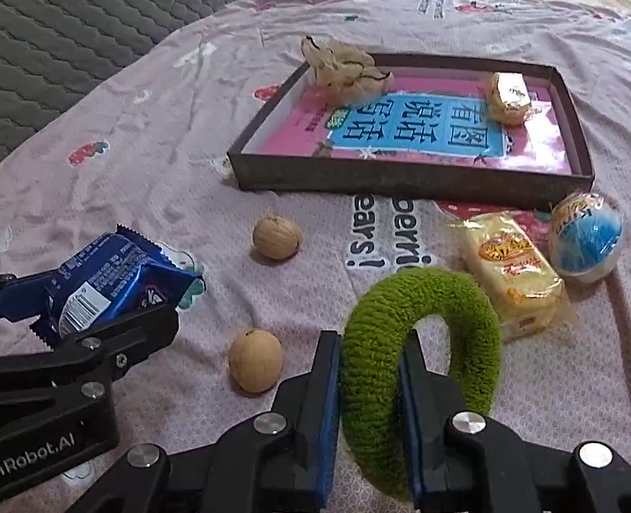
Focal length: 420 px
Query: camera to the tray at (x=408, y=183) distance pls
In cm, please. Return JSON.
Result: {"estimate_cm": 30.8}
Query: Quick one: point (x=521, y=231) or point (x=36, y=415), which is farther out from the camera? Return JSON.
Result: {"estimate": "point (x=521, y=231)"}
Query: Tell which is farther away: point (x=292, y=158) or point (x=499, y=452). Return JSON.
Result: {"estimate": "point (x=292, y=158)"}
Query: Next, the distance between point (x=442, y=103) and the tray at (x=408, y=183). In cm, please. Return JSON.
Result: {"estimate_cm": 15.7}
